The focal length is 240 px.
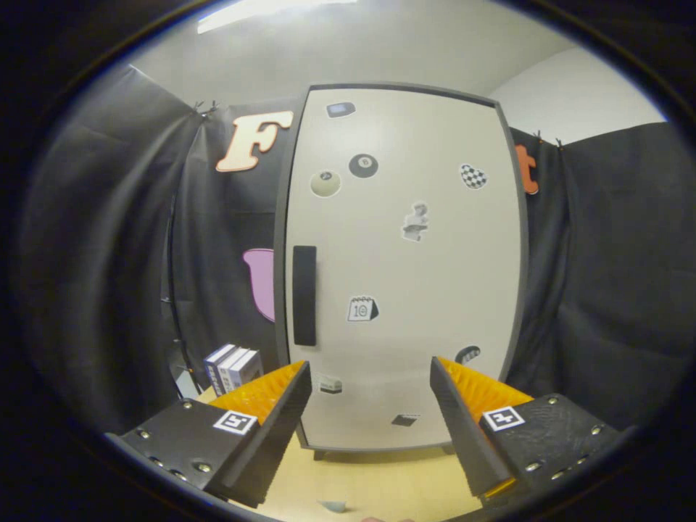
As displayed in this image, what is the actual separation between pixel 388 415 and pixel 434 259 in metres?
0.309

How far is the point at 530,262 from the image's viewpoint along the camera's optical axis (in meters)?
0.838

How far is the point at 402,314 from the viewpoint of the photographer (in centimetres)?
31.1

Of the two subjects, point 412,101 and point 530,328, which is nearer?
point 412,101

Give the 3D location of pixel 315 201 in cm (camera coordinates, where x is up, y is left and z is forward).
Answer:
(9.4, 4.6, 31.5)

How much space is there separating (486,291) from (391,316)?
0.146 m

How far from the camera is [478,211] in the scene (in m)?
0.297

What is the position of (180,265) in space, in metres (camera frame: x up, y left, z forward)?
(-0.012, 0.635, 0.737)

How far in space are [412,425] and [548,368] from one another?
110.5 centimetres

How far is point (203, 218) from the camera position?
2.507 feet

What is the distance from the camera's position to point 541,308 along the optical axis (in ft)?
2.775

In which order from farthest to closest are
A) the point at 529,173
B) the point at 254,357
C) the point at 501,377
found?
the point at 529,173, the point at 254,357, the point at 501,377

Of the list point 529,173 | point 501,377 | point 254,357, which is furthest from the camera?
point 529,173

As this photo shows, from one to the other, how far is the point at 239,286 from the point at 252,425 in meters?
0.784

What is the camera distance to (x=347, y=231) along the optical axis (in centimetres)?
31.2

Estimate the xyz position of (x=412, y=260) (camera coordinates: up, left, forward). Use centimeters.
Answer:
(0.1, -8.5, 30.7)

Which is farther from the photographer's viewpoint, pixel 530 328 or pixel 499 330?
pixel 530 328

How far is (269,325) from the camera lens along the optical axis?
0.766m

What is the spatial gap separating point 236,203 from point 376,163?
641mm

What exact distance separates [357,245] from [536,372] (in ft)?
4.523

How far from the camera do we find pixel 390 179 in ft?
1.009

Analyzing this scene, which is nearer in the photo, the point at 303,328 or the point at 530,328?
the point at 303,328

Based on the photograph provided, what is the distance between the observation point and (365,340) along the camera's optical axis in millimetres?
316
